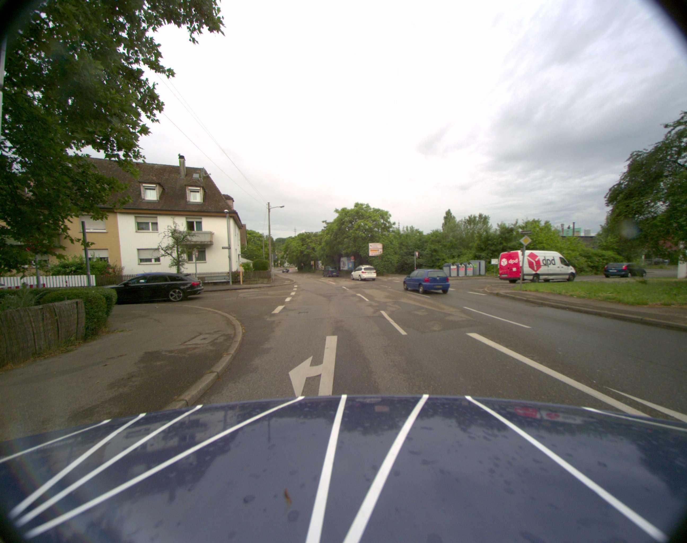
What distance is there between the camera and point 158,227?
21655 mm

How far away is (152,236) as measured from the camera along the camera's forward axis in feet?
70.7

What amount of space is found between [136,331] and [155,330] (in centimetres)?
54

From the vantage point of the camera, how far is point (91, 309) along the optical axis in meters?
5.06

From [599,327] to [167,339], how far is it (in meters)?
11.2

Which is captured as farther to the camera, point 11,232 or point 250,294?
point 250,294

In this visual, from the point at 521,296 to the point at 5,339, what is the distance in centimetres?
1567

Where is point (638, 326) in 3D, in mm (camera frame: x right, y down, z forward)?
(7868, 1394, 6457)

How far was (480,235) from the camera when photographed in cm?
3409

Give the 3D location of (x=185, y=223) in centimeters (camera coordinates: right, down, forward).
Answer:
(-1477, -470, 2238)

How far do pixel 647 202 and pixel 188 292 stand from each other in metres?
20.6

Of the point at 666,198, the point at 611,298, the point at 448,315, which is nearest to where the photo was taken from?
the point at 448,315

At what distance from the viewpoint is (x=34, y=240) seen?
5.69 meters

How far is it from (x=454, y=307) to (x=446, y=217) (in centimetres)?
5138

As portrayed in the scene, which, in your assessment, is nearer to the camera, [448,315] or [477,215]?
[448,315]

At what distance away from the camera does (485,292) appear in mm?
14938

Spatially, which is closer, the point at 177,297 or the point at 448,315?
the point at 448,315

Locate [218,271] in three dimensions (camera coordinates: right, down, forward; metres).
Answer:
(-12.32, -0.26, 23.47)

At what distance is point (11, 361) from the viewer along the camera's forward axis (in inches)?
146

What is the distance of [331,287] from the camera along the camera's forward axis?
19.9m

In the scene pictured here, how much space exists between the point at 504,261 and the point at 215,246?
84.3 ft

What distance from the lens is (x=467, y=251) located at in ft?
126

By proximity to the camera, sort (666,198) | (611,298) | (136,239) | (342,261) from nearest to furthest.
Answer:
(611,298) → (666,198) → (136,239) → (342,261)
